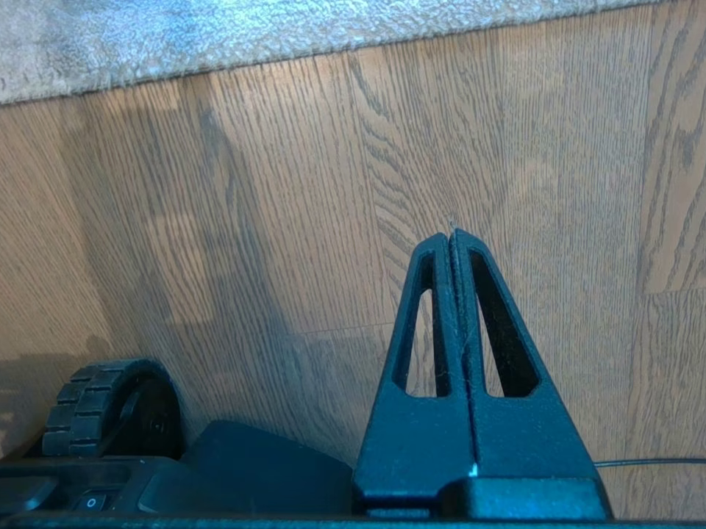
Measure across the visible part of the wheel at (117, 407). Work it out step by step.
True span ~ 12.6 cm
Endpoints: (53, 406), (179, 408)
Span in the image = sqrt((179 - 53)**2 + (408 - 406)**2) = 126 px
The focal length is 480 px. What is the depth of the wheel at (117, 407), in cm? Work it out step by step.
Depth = focal length * true span / span in the image = 480 * 12.6 / 126 = 48.0 cm
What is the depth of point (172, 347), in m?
0.527
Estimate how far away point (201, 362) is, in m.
0.534
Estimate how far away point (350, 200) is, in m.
0.451
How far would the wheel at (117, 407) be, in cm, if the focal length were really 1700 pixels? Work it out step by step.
Depth = focal length * true span / span in the image = 1700 * 12.6 / 126 = 170.0 cm
